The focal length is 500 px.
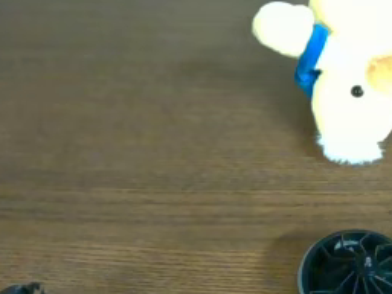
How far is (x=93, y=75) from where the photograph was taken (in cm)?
35.3

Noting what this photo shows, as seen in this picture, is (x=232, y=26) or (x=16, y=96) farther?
(x=232, y=26)

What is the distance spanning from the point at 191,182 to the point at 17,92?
0.478 feet

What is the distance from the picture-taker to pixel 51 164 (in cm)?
29.4

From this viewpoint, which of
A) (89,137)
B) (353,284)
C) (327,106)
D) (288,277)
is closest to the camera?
(353,284)

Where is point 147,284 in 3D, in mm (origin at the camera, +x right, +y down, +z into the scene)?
(-21, 62, 232)

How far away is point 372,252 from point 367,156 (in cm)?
7.7

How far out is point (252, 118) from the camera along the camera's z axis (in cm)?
30.4

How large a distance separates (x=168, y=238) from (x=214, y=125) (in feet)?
0.272

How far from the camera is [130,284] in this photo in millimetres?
233

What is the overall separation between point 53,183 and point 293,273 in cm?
13.9

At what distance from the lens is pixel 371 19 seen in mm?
265

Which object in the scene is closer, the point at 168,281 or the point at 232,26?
the point at 168,281

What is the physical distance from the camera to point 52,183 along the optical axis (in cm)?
28.4

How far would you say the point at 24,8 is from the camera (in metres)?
0.429

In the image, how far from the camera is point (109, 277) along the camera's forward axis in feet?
0.776

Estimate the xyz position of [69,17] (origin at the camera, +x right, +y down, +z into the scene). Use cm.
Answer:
(-9.8, -10.3, 41.3)
